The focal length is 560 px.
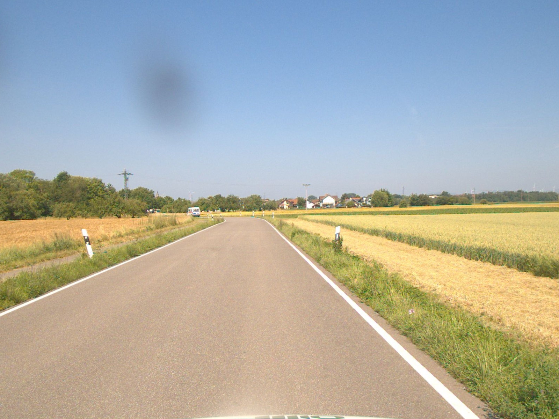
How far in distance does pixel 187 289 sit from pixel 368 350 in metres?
5.26

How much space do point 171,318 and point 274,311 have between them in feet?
5.00

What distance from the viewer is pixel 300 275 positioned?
13.0 m

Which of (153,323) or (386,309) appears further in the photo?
(386,309)

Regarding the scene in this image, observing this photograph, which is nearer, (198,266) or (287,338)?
(287,338)

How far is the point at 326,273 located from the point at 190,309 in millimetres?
5544

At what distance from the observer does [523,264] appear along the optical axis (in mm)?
17710

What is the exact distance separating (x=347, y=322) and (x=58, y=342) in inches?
145

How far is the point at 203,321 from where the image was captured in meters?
7.57

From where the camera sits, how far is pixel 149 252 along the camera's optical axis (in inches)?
842

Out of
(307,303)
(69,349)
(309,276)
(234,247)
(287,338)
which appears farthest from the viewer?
(234,247)

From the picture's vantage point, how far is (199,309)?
28.1ft

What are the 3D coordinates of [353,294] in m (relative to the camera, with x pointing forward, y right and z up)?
(10.19, 1.33, -1.46)

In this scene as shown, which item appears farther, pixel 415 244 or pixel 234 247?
pixel 415 244

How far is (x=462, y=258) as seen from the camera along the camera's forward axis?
70.3 ft

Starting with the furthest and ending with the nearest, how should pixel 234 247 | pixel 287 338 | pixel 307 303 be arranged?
pixel 234 247 > pixel 307 303 > pixel 287 338

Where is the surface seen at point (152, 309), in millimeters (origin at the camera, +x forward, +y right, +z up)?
(8708, -1966, -1479)

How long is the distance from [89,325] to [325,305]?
3.58 m

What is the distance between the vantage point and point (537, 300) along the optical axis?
37.9 ft

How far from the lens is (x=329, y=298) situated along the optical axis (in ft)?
32.1

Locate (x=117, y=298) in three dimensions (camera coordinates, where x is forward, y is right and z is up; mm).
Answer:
(9979, -2881, -1510)

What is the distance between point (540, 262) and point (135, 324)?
1282cm

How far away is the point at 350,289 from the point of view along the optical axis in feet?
35.3
